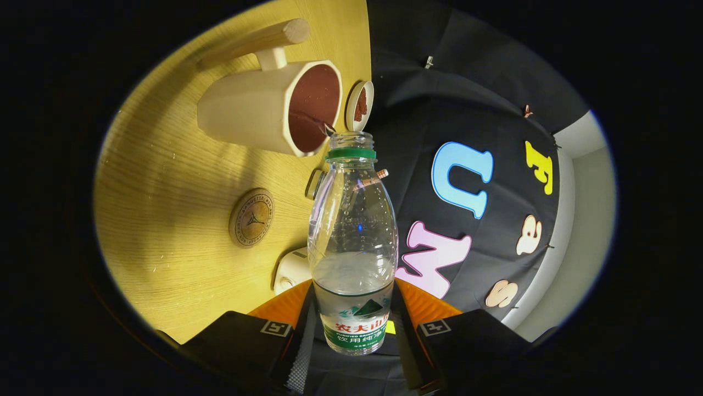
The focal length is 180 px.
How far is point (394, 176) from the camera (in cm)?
66.7
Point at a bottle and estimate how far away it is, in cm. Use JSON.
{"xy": [352, 232], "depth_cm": 9.7}
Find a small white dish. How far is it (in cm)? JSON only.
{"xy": [352, 122], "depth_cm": 45.8}
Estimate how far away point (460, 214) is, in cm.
64.1
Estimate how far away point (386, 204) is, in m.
0.10
